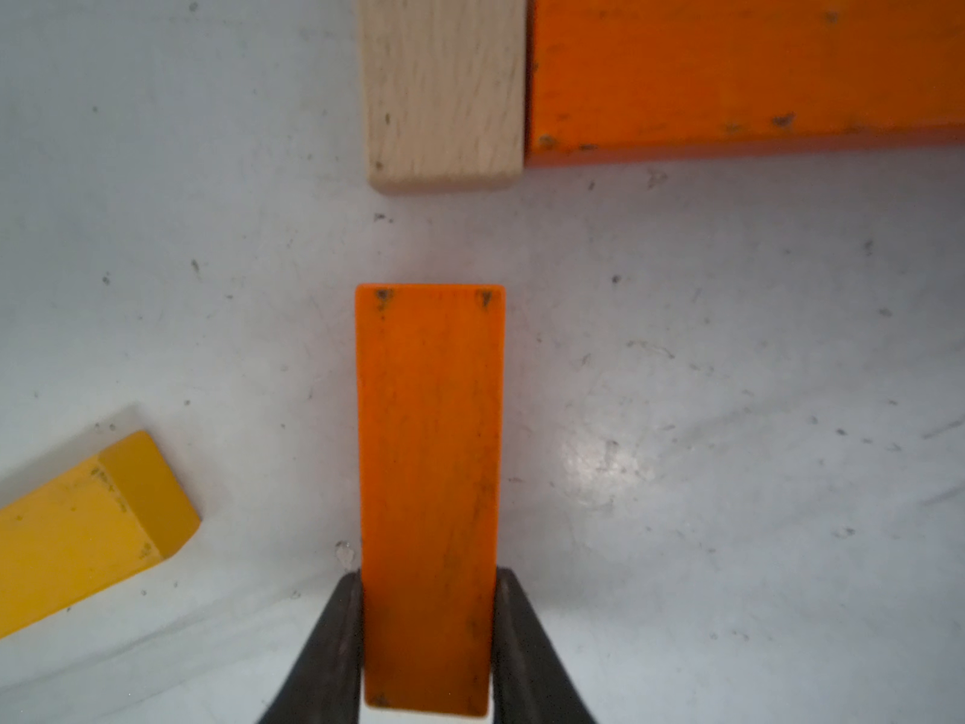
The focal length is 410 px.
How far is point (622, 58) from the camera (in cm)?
6.8
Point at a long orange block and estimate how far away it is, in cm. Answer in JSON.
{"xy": [773, 69], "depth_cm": 6.6}
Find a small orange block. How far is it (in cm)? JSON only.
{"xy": [430, 489], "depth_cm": 7.9}
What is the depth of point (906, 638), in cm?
9.5
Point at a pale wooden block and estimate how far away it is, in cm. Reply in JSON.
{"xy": [442, 93], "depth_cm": 7.0}
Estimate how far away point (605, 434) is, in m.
0.093
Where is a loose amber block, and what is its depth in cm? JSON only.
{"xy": [34, 551], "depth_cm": 9.8}
